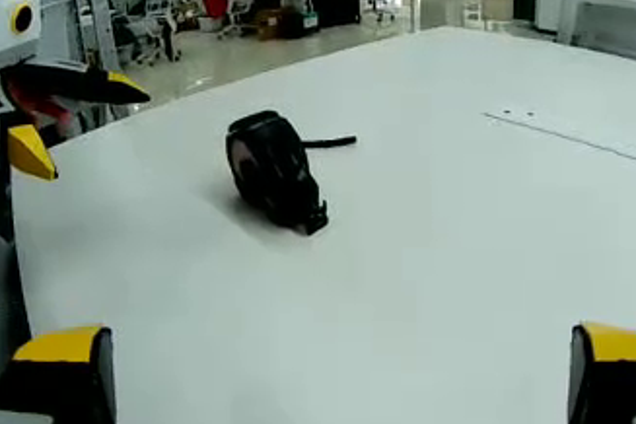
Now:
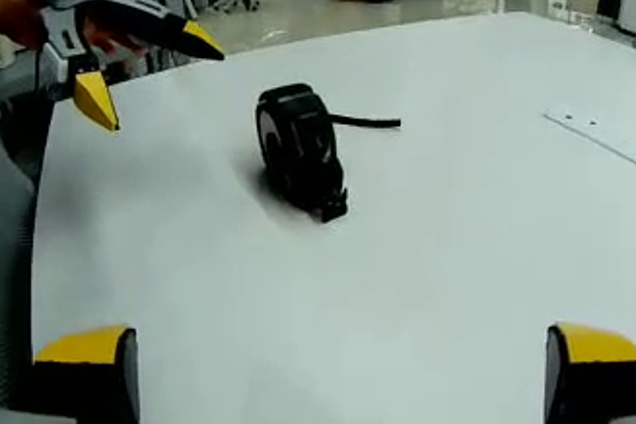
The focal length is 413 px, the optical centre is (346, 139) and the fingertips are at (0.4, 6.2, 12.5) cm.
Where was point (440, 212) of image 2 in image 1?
[412, 210]
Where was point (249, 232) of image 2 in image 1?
[233, 255]
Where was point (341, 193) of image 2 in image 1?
[320, 206]
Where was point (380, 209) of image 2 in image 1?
[356, 218]
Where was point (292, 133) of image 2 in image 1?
[268, 156]
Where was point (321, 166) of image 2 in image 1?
[298, 184]
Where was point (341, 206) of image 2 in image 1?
[322, 217]
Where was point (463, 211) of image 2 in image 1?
[433, 205]
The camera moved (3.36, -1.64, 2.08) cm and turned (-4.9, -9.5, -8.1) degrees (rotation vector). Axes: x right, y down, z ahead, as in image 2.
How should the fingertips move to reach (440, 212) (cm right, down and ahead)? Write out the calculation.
Same point in image 1: (412, 210)
Lens distortion: small
Corrected for the turn = (412, 210) rotated by (4.9, 9.5, 8.1) degrees = (475, 190)
Parallax in x = 475 − 440 = 35 px
Pixels from centre = 475 − 346 = 129 px
Depth = (focal length × move right − pixels from centre × move ahead) ÷ parallax = (413 × 3.36 − 129 × 2.08) ÷ 35 = (1387.68 − 268.32) ÷ 35 = 1119.36 ÷ 35 = 32.0 cm
Right of the camera ≈ 7.5 cm
Down from the camera ≈ 5.8 cm
From the fingertips = (right, down, depth) − fingertips = (7.5, 5.8, 32.0) − (0.4, 6.2, 12.5) = (7.1, -0.4, 19.5) cm
If I closed now, would that point be between the fingertips? no
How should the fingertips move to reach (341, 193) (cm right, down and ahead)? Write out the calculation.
Same point in image 1: (320, 206)
Lens distortion: small
Corrected for the turn = (320, 206) rotated by (4.9, 9.5, 8.1) degrees = (382, 171)
Parallax in x = 382 − 341 = 41 px
Pixels from centre = 382 − 346 = 36 px
Depth = (focal length × move right − pixels from centre × move ahead) ÷ parallax = (413 × 3.36 − 36 × 2.08) ÷ 41 = (1387.68 − 74.88) ÷ 41 = 1312.8 ÷ 41 = 32.0 cm
Right of the camera = (x − centre x) × depth ÷ focal length = (341 − 346) × 32.0 ÷ 413 = -0.4 cm
Down from the camera = (y − centre y) × depth ÷ focal length = (193 − 139) × 32.0 ÷ 413 = 4.2 cm
From the fingertips = (right, down, depth) − fingertips = (-0.4, 4.2, 32.0) − (0.4, 6.2, 12.5) = (-0.8, -2.0, 19.5) cm
If I closed now, would that point be between the fingertips? no
